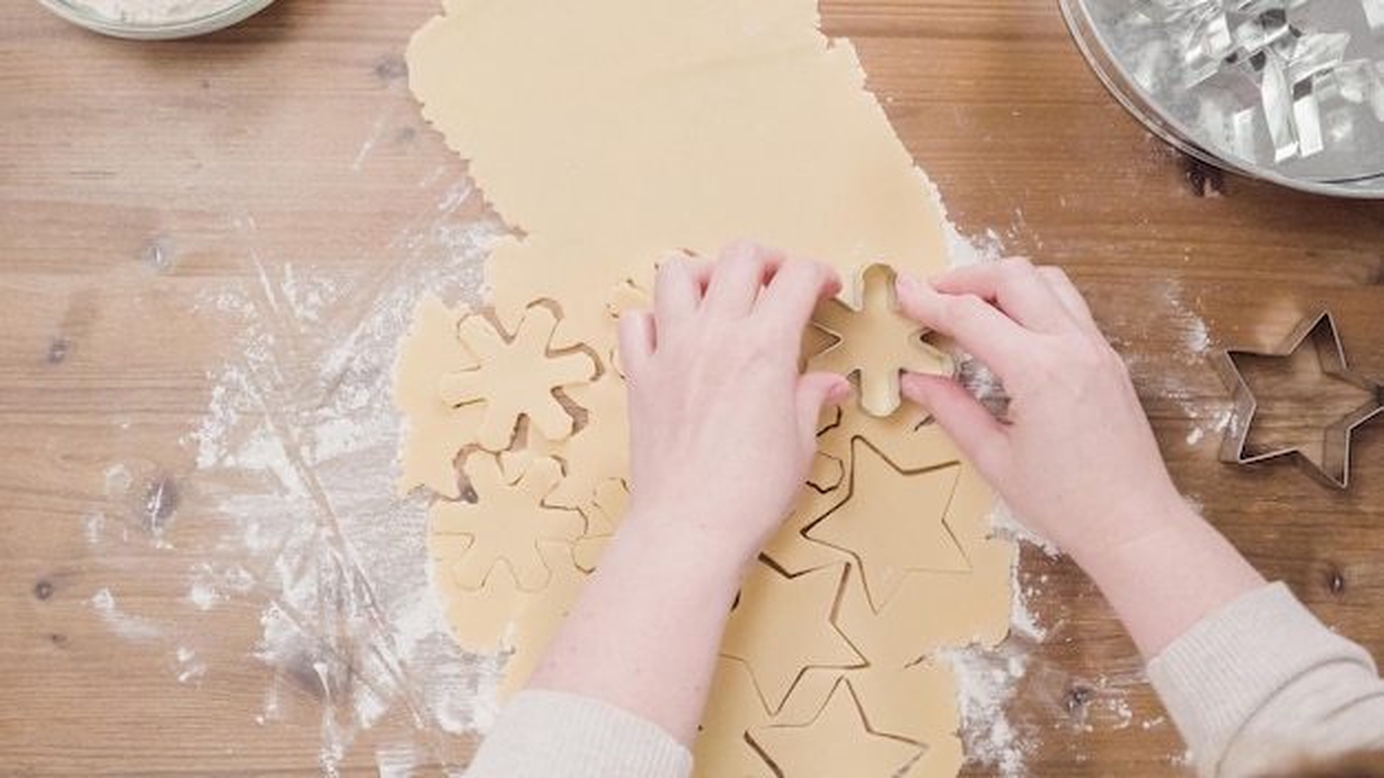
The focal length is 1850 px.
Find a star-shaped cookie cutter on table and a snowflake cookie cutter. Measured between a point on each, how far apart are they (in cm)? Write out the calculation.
Star-shaped cookie cutter on table: at (1332, 432), depth ~ 90.8 cm
Snowflake cookie cutter: at (872, 341), depth ~ 89.3 cm
Difference in the image plane ~ 23.2 cm
Depth difference = 90.8 - 89.3 = 1.5 cm
Distance = sqrt(difference in the image plane**2 + depth difference**2) = sqrt(23.2**2 + 1.5**2) = 23.2 cm
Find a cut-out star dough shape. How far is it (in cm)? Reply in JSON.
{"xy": [894, 522], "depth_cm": 89.3}
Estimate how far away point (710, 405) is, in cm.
83.9
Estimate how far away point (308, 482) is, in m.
0.894
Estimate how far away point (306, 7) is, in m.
0.925
